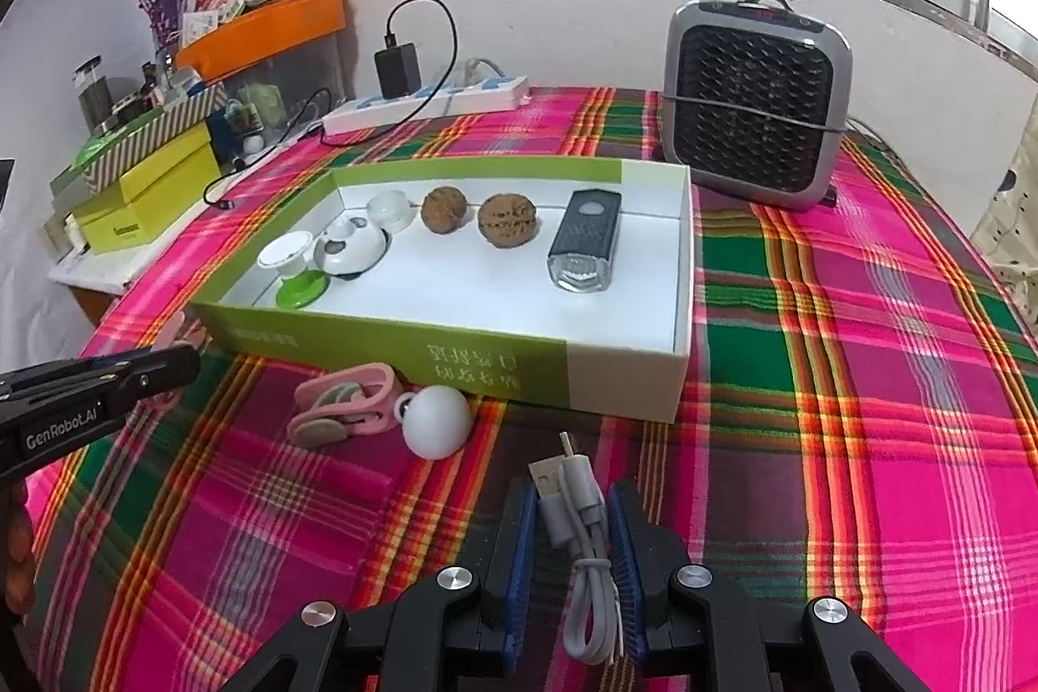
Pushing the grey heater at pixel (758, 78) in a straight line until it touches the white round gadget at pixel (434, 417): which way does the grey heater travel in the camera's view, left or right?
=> left
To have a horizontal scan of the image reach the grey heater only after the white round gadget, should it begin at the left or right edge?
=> left
